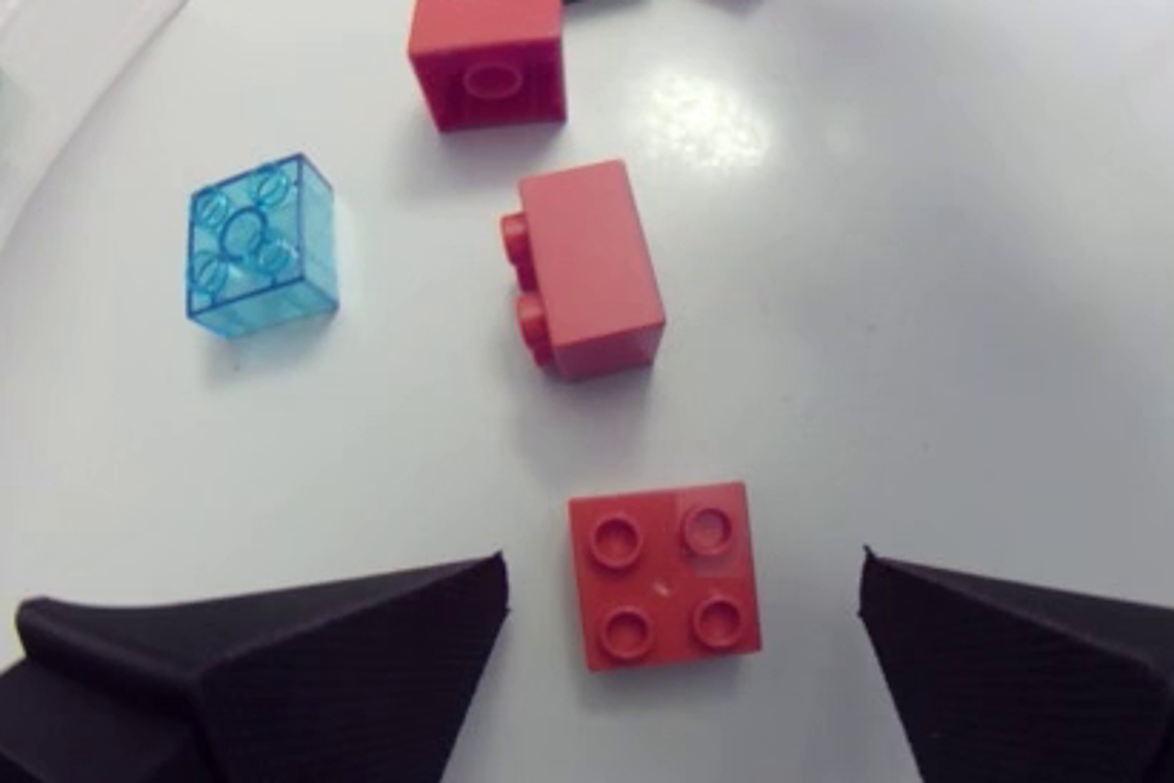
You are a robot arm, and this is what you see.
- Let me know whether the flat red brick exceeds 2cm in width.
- yep
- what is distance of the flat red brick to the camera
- 11.0cm
